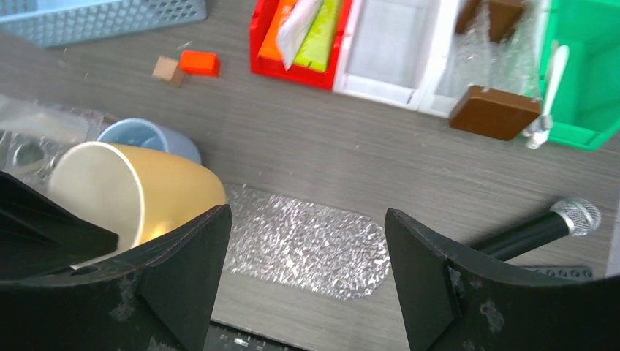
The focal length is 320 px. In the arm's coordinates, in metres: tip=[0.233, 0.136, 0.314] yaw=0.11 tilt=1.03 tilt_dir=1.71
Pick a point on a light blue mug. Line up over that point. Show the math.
Light blue mug: at (149, 138)
Where the gripper would land: (320, 219)
Gap right in the image: about -0.215 m
Gap up in the image: about 0.101 m
Image right, in the arm's axes = (cos(yaw), sin(yaw)) = (cos(0.11), sin(0.11)) = (0.994, 0.110)
Image up, in the arm's axes = (-sin(yaw), cos(yaw)) = (-0.110, 0.994)
Move = gap right * image right + gap up * image up = -0.215 * (0.994, 0.110) + 0.101 * (-0.110, 0.994) = (-0.225, 0.077) m
Target = tip + move = (0.233, 0.136) + (-0.225, 0.077) = (0.008, 0.213) m
Distance to move = sqrt((-0.225)^2 + 0.077^2) = 0.238 m
Lined up already (within 0.02 m)? 0.238 >= 0.02, so no
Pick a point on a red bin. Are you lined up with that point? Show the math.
Red bin: at (258, 44)
Where the gripper would land: (320, 219)
Gap right in the image: about -0.082 m
Gap up in the image: about 0.233 m
Image right, in the arm's axes = (cos(yaw), sin(yaw)) = (cos(0.11), sin(0.11)) = (0.994, 0.110)
Image up, in the arm's axes = (-sin(yaw), cos(yaw)) = (-0.110, 0.994)
Move = gap right * image right + gap up * image up = -0.082 * (0.994, 0.110) + 0.233 * (-0.110, 0.994) = (-0.107, 0.223) m
Target = tip + move = (0.233, 0.136) + (-0.107, 0.223) = (0.126, 0.359) m
Distance to move = sqrt((-0.107)^2 + 0.223^2) = 0.247 m
Lined up (within 0.02 m)? 0.247 >= 0.02, so no
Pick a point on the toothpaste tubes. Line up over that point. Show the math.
Toothpaste tubes: at (310, 33)
Where the gripper would land: (320, 219)
Gap right in the image: about -0.012 m
Gap up in the image: about 0.256 m
Image right, in the arm's axes = (cos(yaw), sin(yaw)) = (cos(0.11), sin(0.11)) = (0.994, 0.110)
Image up, in the arm's axes = (-sin(yaw), cos(yaw)) = (-0.110, 0.994)
Move = gap right * image right + gap up * image up = -0.012 * (0.994, 0.110) + 0.256 * (-0.110, 0.994) = (-0.040, 0.253) m
Target = tip + move = (0.233, 0.136) + (-0.040, 0.253) = (0.193, 0.389) m
Distance to move = sqrt((-0.040)^2 + 0.253^2) = 0.256 m
Lined up already (within 0.02 m)? 0.256 >= 0.02, so no
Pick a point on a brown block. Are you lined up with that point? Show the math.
Brown block: at (493, 110)
Where the gripper would land: (320, 219)
Gap right in the image: about 0.192 m
Gap up in the image: about 0.117 m
Image right, in the arm's axes = (cos(yaw), sin(yaw)) = (cos(0.11), sin(0.11)) = (0.994, 0.110)
Image up, in the arm's axes = (-sin(yaw), cos(yaw)) = (-0.110, 0.994)
Move = gap right * image right + gap up * image up = 0.192 * (0.994, 0.110) + 0.117 * (-0.110, 0.994) = (0.178, 0.137) m
Target = tip + move = (0.233, 0.136) + (0.178, 0.137) = (0.411, 0.273) m
Distance to move = sqrt(0.178^2 + 0.137^2) = 0.225 m
Lined up (within 0.02 m)? 0.225 >= 0.02, so no
